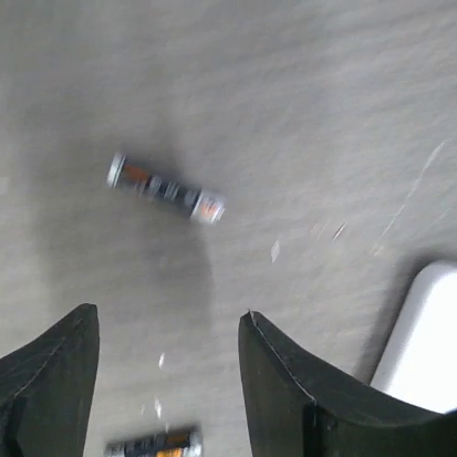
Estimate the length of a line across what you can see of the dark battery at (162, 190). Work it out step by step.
Real size: about 4.4 cm
Edges: (110, 168), (221, 215)
Apparent size = sqrt((221 - 110)^2 + (215 - 168)^2) = 121 px
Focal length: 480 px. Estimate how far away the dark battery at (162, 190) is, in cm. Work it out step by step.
Distance = focal length * real size / apparent size = 480 * 4.4 / 121 = 17.5 cm
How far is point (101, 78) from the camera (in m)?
0.16
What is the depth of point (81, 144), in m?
0.17
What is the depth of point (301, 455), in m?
0.07
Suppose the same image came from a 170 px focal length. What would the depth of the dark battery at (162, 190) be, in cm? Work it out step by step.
Distance = focal length * real size / apparent size = 170 * 4.4 / 121 = 6.2 cm
